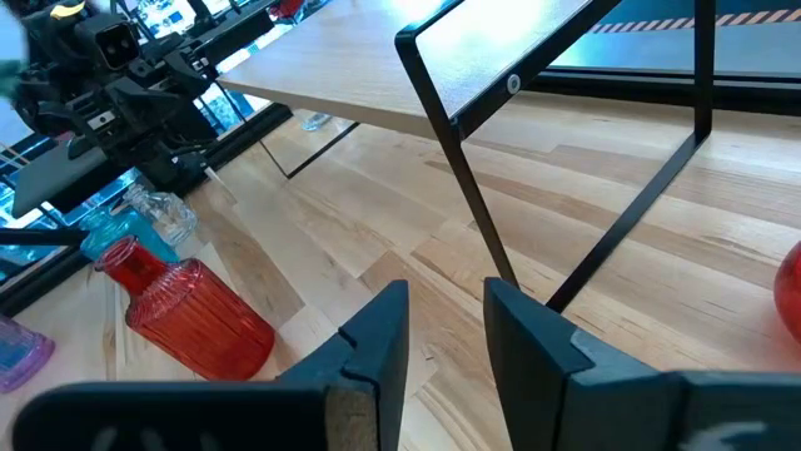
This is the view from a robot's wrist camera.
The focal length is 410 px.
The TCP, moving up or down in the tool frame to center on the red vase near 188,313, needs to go 9.3 cm down.
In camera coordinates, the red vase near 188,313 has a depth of 26.9 cm.
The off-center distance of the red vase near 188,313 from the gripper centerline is 15.7 cm left.
